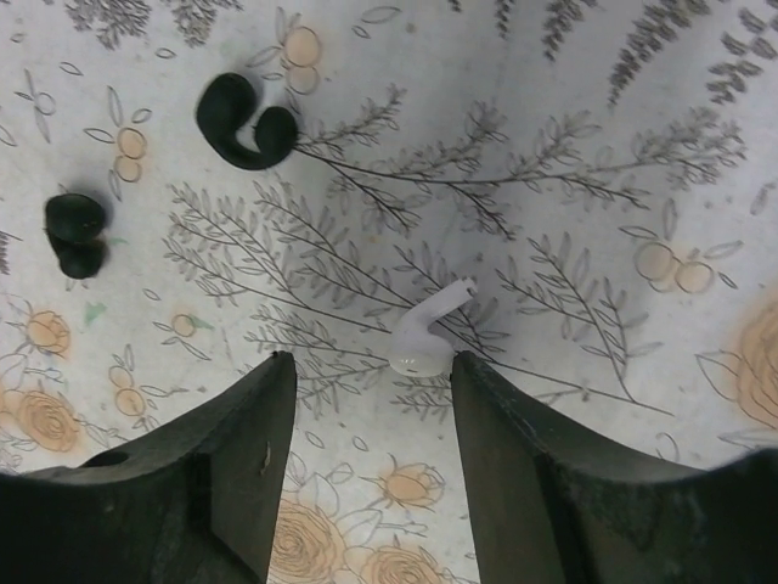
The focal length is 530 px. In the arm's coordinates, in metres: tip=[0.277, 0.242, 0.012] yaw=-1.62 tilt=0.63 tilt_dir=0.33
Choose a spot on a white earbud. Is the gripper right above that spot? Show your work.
White earbud: pixel (422, 352)
Spot straight below the gripper: (381, 350)
Offset right in the picture ≈ 0.013 m
Offset up in the picture ≈ 0.003 m
Picture right, in the arm's axes = (cos(yaw), sin(yaw)) = (cos(-1.62), sin(-1.62)) = (-0.049, -0.999)
Picture up, in the arm's axes = (-sin(yaw), cos(yaw)) = (0.999, -0.049)
Move = offset right × picture right + offset up × picture up = 0.013 × (-0.049, -0.999) + 0.003 × (0.999, -0.049) = (0.002, -0.013) m
Goal = tip + move = (0.277, 0.242) + (0.002, -0.013) = (0.279, 0.229) m
Distance to move = √(0.002² + (-0.013)²) = 0.013 m
Lined up (within 0.02 m)? 0.013 < 0.02, so yes
